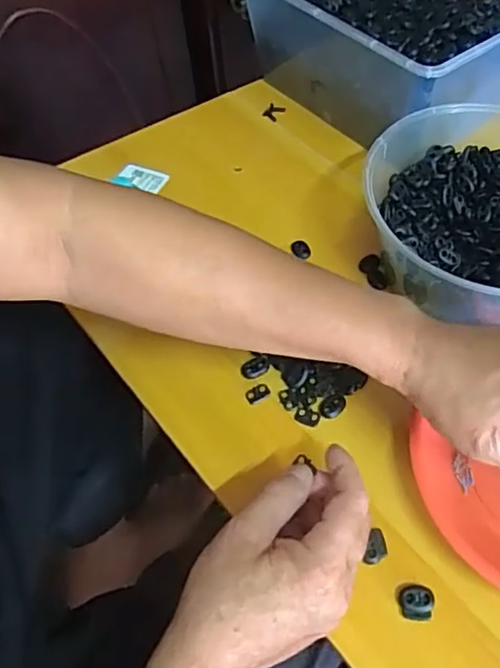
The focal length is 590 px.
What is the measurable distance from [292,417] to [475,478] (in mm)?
141

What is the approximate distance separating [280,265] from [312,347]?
5.4 cm

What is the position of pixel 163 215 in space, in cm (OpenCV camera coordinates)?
(-4.9, -7.3, 36.2)

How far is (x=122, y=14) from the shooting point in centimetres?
78.3

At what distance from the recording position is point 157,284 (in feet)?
1.200

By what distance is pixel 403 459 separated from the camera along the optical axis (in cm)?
43.5

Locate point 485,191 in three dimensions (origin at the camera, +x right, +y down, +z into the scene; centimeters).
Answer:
(22.6, -13.7, 52.5)

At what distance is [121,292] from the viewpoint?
0.374m

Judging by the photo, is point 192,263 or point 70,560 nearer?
point 192,263

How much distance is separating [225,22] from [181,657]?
79.2 cm

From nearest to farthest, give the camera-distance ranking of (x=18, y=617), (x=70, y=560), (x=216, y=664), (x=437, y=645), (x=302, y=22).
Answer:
(x=216, y=664) < (x=437, y=645) < (x=18, y=617) < (x=302, y=22) < (x=70, y=560)

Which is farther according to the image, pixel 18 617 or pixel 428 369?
pixel 18 617

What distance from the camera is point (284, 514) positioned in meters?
0.364

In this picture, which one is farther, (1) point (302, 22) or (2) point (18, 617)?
(1) point (302, 22)

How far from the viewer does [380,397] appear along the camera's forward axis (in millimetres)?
457

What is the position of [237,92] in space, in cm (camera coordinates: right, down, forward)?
(-1.4, -30.0, 71.3)

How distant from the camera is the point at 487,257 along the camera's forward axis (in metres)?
0.489

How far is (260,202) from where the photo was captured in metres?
0.637

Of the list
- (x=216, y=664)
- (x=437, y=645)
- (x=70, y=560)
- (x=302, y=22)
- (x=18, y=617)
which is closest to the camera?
(x=216, y=664)

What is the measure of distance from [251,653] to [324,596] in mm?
45

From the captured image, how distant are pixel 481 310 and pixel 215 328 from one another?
8.07 inches

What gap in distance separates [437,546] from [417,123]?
358 mm

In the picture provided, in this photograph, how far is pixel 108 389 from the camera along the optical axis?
2.309 feet
